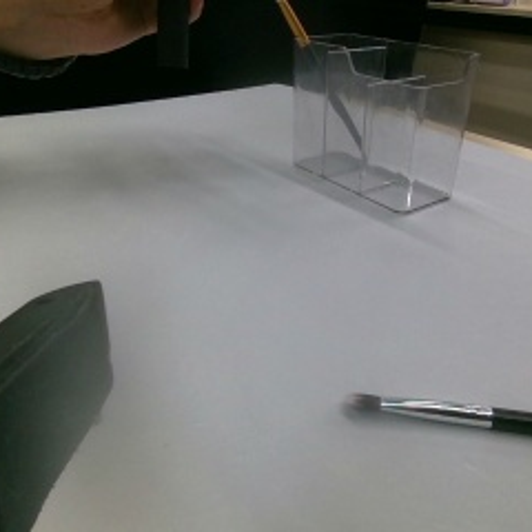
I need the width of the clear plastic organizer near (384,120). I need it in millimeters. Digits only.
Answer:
129
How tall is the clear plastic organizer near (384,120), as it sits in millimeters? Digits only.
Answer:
96
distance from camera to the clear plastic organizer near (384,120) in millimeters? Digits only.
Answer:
314
